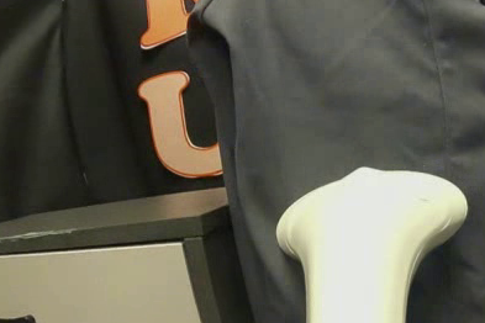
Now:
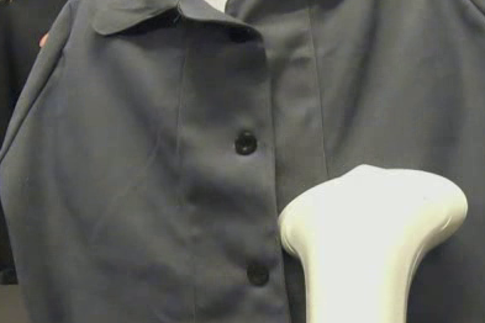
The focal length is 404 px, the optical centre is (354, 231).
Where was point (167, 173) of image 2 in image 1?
[412, 16]
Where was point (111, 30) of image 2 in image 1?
out of view
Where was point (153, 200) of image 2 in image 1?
[398, 40]
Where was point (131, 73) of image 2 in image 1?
out of view
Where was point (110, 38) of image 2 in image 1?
out of view
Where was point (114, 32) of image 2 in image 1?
out of view
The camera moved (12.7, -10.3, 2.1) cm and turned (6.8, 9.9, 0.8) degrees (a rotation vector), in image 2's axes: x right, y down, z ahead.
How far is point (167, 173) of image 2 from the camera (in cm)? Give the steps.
In image 1: (412, 16)
Lens distortion: too large to triangulate
Depth by eye ≈ 26.4 cm
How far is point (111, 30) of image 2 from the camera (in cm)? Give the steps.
In image 1: out of view, so can't triangulate
Depth by eye ≈ 25.6 cm
